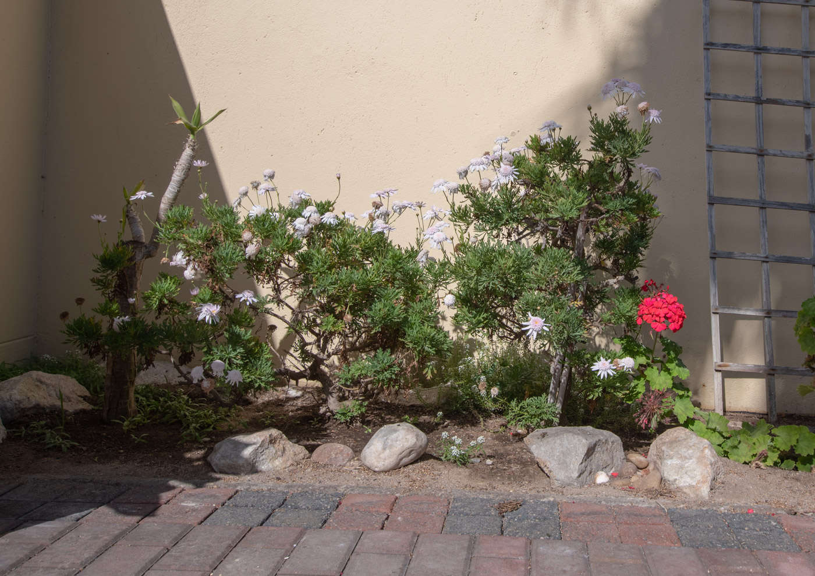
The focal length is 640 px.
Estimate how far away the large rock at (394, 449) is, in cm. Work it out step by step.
Opposite edges: (360, 459), (425, 434)
Actual size ~ 34.6 cm
Size in the image = sqrt((425 - 360)**2 + (459 - 434)**2) = 70 px
Depth = focal length * actual size / size in the image = 640 * 34.6 / 70 = 316.3 cm
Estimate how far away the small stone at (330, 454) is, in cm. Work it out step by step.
Opposite edges: (313, 451), (354, 456)
Actual size ~ 21.0 cm
Size in the image = sqrt((354 - 313)**2 + (456 - 451)**2) = 41 px
Depth = focal length * actual size / size in the image = 640 * 21.0 / 41 = 327.8 cm
